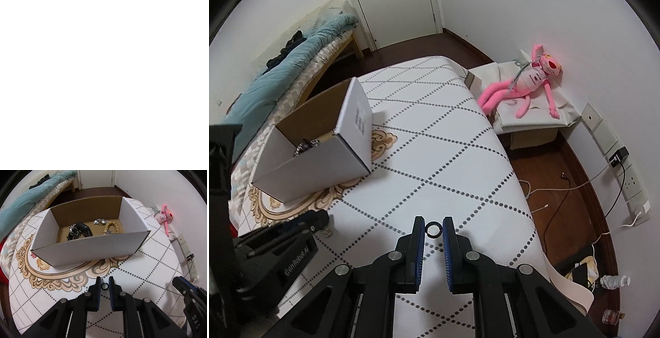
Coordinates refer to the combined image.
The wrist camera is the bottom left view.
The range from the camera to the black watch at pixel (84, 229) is 13.9 cm.
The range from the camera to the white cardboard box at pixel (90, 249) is 10.9 cm.
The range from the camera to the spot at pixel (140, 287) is 12.9 cm.
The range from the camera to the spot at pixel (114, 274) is 13.9 cm.
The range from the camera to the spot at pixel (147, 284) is 13.1 cm.
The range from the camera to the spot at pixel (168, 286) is 12.7 cm.
